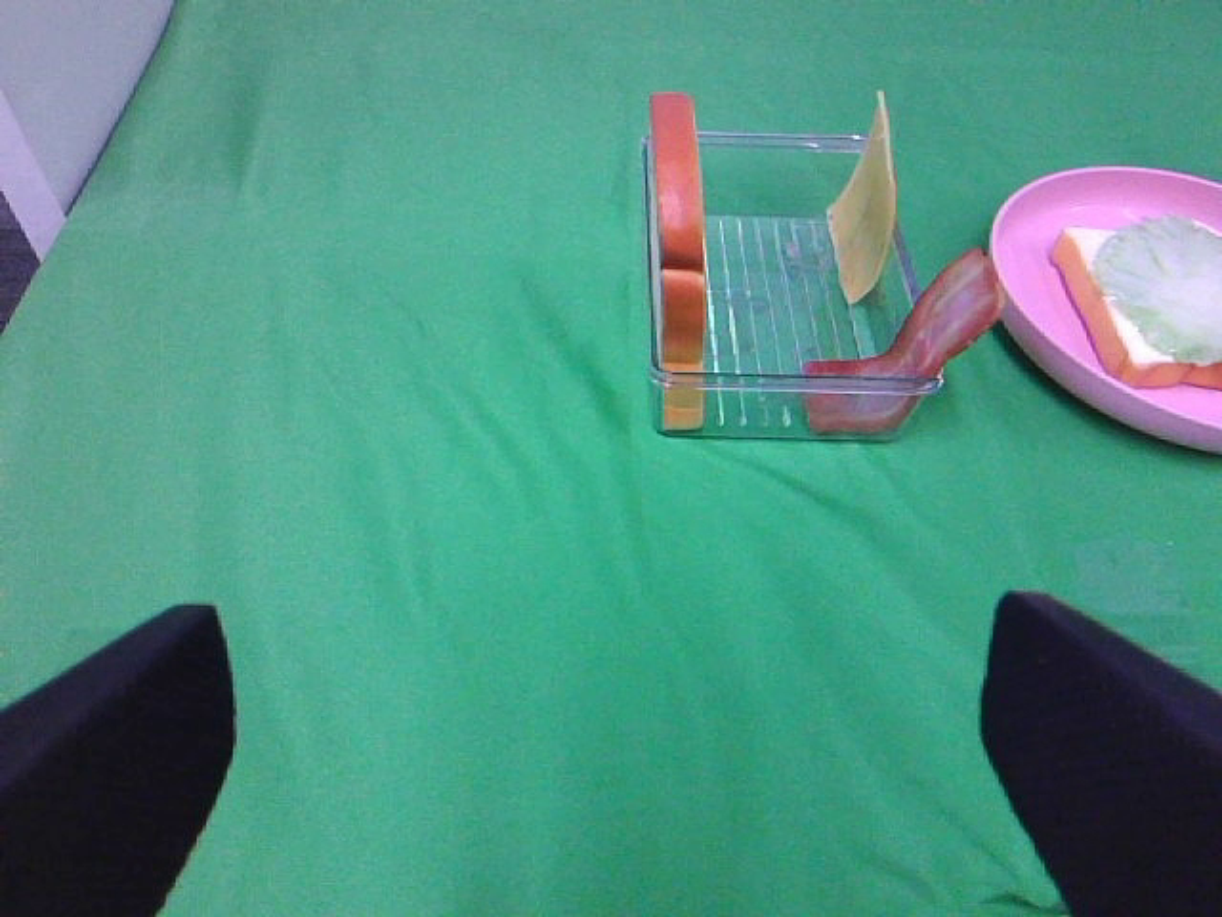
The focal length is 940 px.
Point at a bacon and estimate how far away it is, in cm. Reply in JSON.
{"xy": [961, 304], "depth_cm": 41.6}
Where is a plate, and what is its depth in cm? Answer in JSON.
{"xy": [1110, 195], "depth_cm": 57.2}
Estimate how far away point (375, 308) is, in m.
0.51
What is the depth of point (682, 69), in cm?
67.7
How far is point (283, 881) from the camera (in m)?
0.32
